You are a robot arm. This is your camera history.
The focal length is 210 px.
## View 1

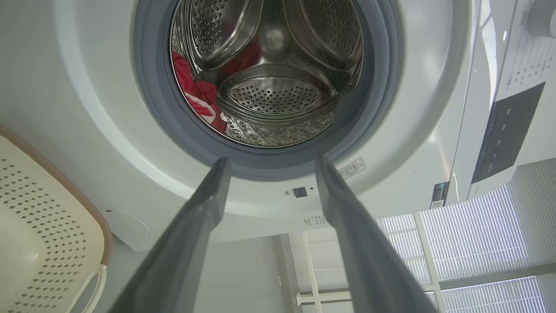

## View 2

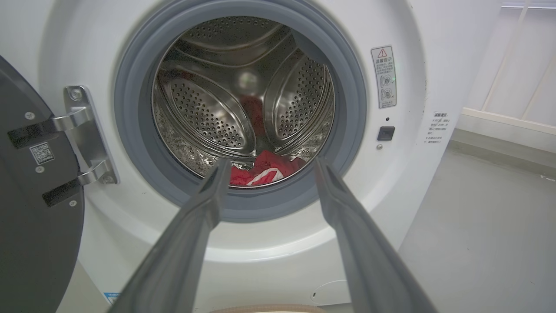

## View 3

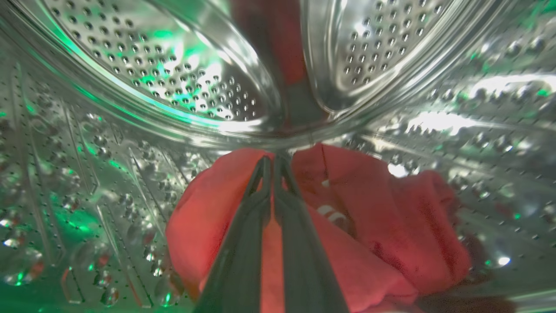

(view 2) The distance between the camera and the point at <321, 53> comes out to 286 millimetres.
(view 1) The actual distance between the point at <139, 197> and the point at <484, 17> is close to 559 millimetres.
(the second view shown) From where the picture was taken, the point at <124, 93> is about 255 millimetres away.
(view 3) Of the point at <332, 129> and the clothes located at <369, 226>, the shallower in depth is the clothes located at <369, 226>.
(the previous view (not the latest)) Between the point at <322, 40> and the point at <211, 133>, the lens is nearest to the point at <322, 40>.
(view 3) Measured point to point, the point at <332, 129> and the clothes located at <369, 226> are 209 millimetres apart.
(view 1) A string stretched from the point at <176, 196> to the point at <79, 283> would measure 194 millimetres.
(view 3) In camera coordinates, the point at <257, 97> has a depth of 332 millimetres.
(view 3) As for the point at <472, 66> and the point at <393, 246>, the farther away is the point at <472, 66>.
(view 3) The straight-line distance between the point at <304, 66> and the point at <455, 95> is 189 millimetres.
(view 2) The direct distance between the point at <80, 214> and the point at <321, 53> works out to 378 millimetres.
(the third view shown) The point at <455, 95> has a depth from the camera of 249 millimetres.
